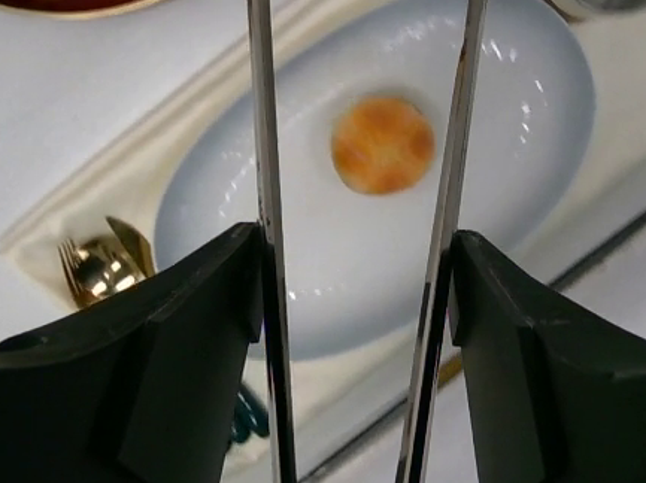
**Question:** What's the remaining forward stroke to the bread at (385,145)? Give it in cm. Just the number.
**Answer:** 16.8

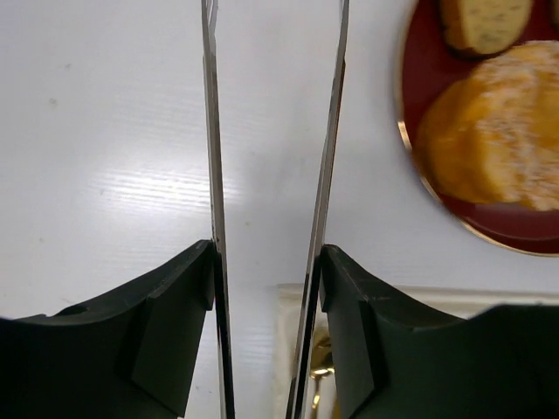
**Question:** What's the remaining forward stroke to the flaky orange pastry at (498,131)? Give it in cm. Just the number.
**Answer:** 10.7

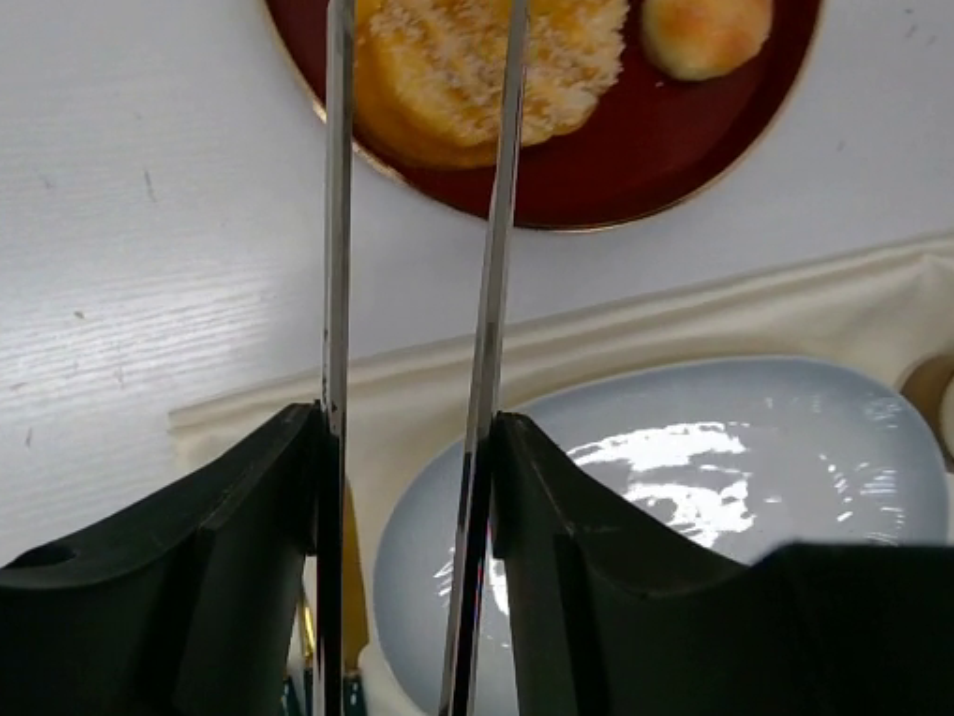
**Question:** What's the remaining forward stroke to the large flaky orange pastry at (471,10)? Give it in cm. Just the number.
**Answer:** 23.7

